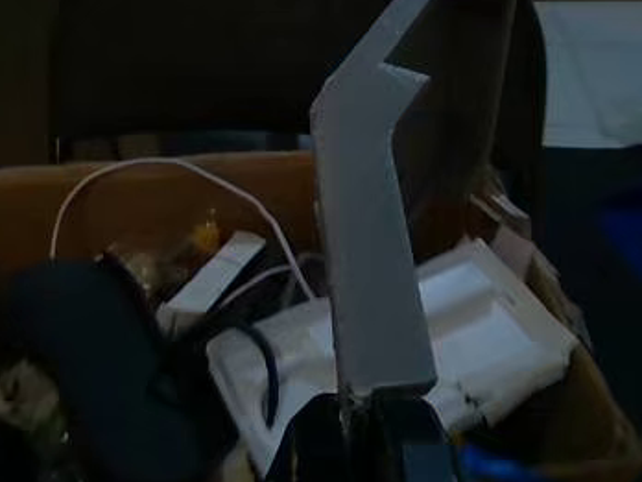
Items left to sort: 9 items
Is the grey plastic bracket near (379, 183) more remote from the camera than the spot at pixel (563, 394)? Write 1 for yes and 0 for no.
0
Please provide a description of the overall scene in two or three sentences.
In a dimly lit setting, an angular grey piece rises from dark gripper jaws at the bottom of the view. Behind it is an open brown box holding assorted clutter, including white objects, a pale cable and dark items. The background is mostly dark, with a paler area at the upper right.
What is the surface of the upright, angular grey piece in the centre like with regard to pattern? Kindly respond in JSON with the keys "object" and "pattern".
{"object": "upright angular grey piece", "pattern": "plain"}
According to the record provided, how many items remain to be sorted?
9 items
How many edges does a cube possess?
Twelve edges
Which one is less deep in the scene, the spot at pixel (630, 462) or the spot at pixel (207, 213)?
The spot at pixel (630, 462), it seems.
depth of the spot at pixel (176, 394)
That's 42.4 cm.
